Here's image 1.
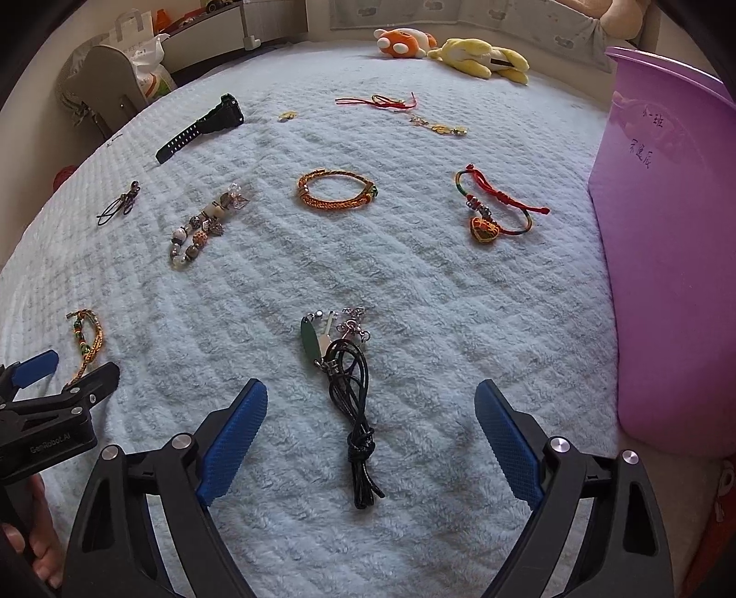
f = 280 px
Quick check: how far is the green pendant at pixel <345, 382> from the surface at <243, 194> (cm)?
17.3
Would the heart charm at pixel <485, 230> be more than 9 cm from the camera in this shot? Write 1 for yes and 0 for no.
1
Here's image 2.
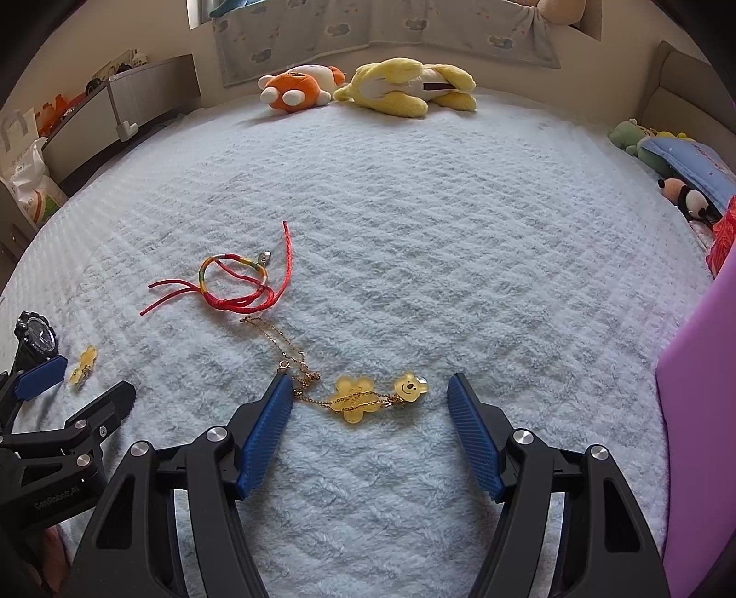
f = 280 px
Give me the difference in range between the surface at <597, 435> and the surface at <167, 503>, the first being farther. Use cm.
4.0
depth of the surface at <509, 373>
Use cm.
11.6
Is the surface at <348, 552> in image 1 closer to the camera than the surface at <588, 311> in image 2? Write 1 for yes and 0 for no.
1
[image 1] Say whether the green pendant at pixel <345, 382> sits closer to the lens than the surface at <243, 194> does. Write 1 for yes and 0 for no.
1
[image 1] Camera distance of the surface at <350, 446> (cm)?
11.1
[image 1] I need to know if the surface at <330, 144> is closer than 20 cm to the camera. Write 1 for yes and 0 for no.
0
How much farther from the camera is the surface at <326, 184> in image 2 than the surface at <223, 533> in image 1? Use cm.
12.9
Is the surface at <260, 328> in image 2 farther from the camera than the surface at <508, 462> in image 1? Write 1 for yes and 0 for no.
1
